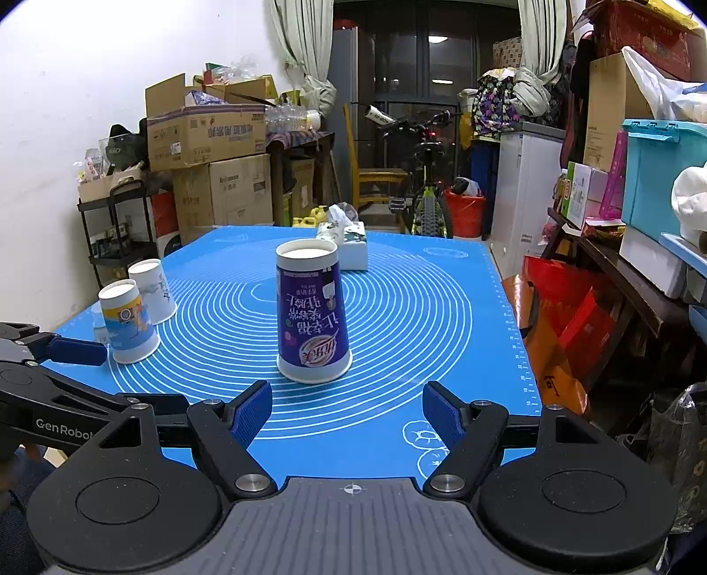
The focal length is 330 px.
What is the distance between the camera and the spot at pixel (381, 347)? 372 mm
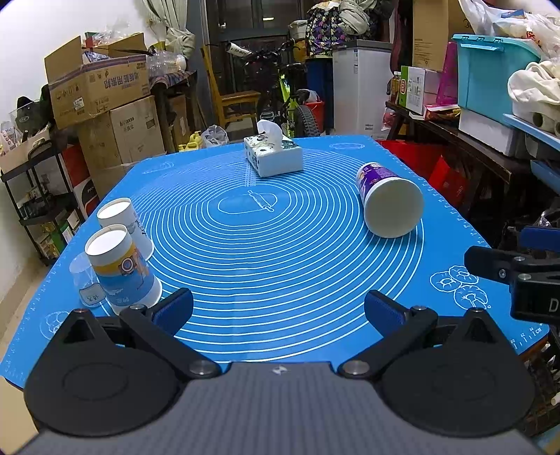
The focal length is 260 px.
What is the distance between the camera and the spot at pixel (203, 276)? 293 mm
